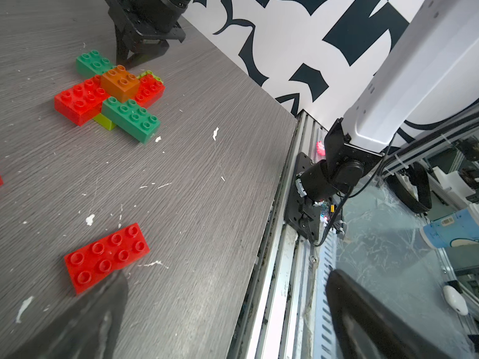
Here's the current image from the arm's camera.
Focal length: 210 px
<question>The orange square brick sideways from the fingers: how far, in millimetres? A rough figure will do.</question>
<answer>130 left</answer>
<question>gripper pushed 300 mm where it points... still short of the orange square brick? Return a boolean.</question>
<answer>false</answer>
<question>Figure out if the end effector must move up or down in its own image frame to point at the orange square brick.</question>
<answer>up</answer>
